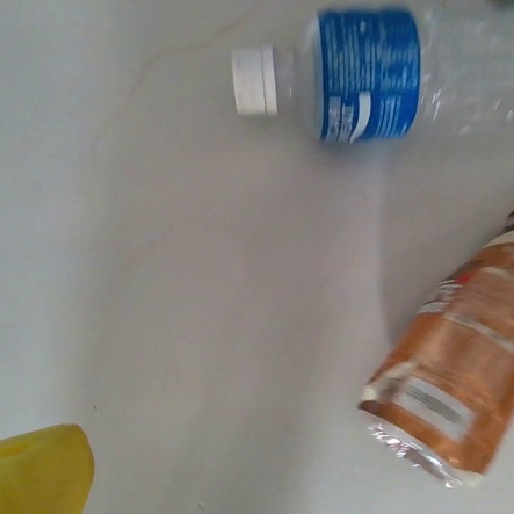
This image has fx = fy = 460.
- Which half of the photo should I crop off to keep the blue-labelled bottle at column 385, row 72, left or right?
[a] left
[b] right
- a
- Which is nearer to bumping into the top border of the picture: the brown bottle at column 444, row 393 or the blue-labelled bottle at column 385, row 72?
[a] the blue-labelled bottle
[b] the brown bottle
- a
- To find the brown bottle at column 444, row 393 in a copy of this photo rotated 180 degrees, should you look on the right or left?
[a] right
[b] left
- b
